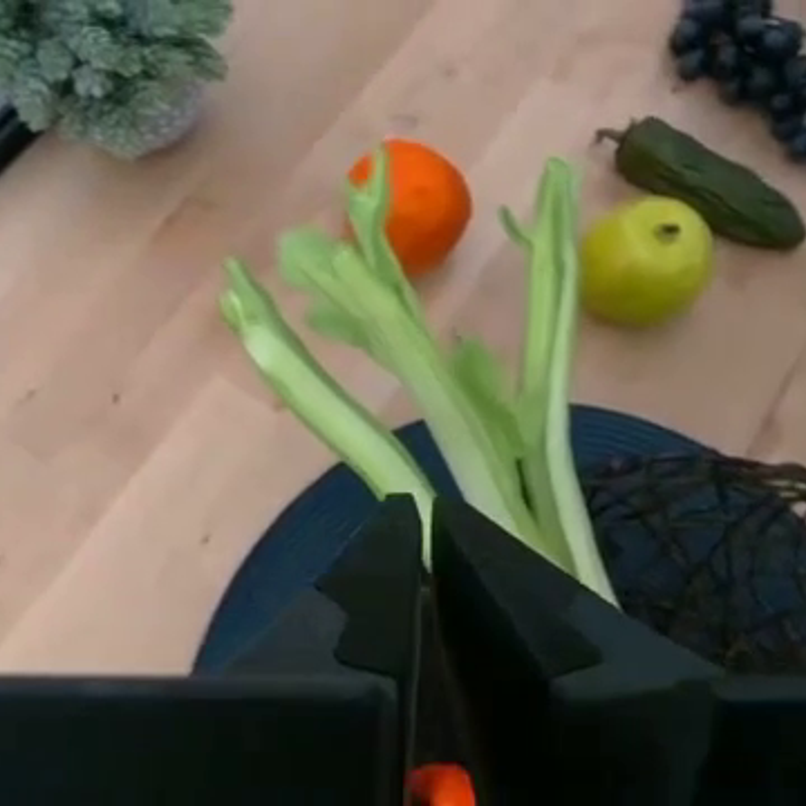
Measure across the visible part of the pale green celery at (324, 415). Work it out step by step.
Real size ≈ 1.9 cm
Edges: (309, 429), (350, 394)
Size in the image = √((350 - 309)² + (429 - 394)²) = 54 px
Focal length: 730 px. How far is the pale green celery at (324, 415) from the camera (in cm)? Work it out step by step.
Depth = focal length × real size / size in the image = 730 × 1.9 / 54 = 25.7 cm
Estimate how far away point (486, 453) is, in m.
0.25
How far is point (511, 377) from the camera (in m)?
0.43
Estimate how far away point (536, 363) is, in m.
0.28
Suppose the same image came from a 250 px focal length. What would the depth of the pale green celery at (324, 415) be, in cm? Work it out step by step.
Depth = focal length × real size / size in the image = 250 × 1.9 / 54 = 8.8 cm
